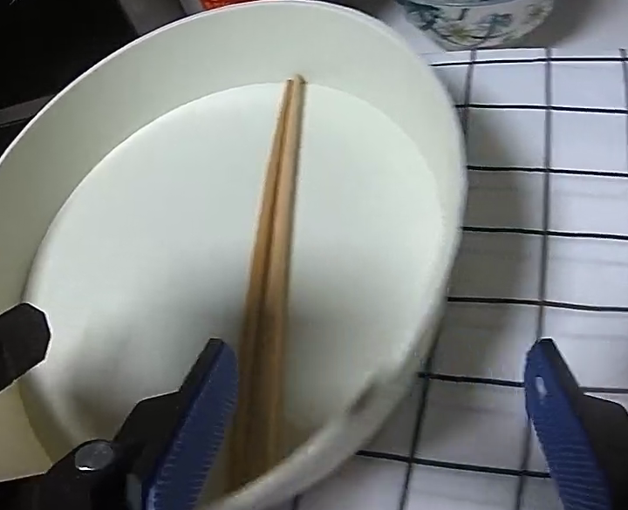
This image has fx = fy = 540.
How much distance lies between the point at x=308, y=61 and the point at x=415, y=419, point to point (centimetres)?
=> 20.5
What's the difference between how far the point at x=535, y=187 is and how far the point at x=415, y=419 is from the camera (centimetres)?
=> 3.8
Find the distance between the point at x=535, y=187 and the point at x=381, y=96. Answer in centimetres.
=> 9.3
What's the 3D distance the point at x=590, y=319 to the point at x=155, y=295 (centimetres)?
=> 21.0
what depth is the point at x=455, y=180 at
Answer in centimetres.
=> 17.8
Guess how far the point at x=381, y=96 is from the lens. Answer in centimetres.
=> 27.1
